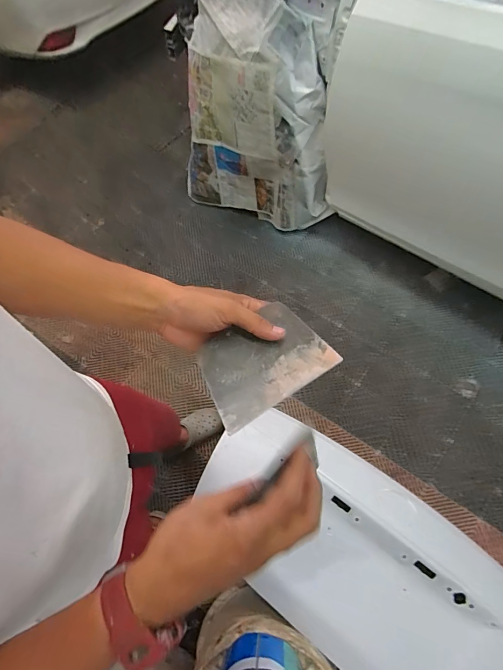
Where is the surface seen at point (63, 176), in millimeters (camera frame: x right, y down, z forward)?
(-1046, -852, 2087)

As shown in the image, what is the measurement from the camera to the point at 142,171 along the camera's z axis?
2.109 metres

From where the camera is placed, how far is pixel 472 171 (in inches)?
47.26

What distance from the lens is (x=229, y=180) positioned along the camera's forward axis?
5.979ft

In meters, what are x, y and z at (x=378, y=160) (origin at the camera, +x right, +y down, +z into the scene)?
(0.454, -0.608, 1.396)

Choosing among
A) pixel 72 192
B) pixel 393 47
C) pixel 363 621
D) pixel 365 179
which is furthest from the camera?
pixel 72 192

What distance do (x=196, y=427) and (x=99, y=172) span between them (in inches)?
62.61

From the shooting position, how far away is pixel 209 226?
1.947 metres

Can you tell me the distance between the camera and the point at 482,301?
5.347 feet

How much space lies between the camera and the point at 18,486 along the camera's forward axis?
0.862 ft

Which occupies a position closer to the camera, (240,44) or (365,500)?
(365,500)

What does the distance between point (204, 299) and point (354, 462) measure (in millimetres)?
752

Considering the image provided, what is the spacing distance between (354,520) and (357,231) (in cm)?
133.5

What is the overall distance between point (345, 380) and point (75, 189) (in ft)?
5.798

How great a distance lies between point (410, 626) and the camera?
0.735 metres

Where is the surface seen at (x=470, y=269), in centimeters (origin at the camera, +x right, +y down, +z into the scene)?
(78.7, -22.1, 136.6)

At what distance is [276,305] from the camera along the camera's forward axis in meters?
0.418

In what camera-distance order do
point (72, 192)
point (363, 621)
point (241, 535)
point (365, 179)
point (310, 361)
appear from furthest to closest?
point (72, 192) → point (365, 179) → point (363, 621) → point (310, 361) → point (241, 535)

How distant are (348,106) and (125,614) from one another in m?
1.521

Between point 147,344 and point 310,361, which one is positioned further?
point 147,344

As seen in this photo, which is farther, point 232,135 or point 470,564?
point 232,135

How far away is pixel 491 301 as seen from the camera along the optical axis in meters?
1.638

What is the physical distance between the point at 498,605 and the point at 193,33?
78.99 inches
